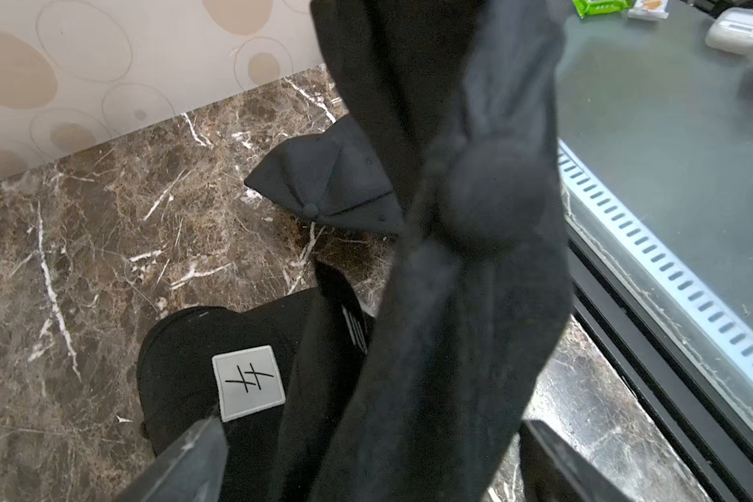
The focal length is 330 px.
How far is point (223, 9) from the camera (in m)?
0.506
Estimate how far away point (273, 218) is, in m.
0.412
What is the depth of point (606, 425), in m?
0.281
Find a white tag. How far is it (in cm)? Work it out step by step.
Pixel: (250, 388)
Endpoints: (218, 389), (280, 376)
Size in the image = √((280 − 218)² + (389 − 376)²) = 63 px
Physical size ≈ 4.8 cm
Depth = focal length × physical size ÷ size in the image = 330 × 4.8 ÷ 63 = 25.1 cm
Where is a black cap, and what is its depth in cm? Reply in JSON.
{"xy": [322, 176], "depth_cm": 33.2}
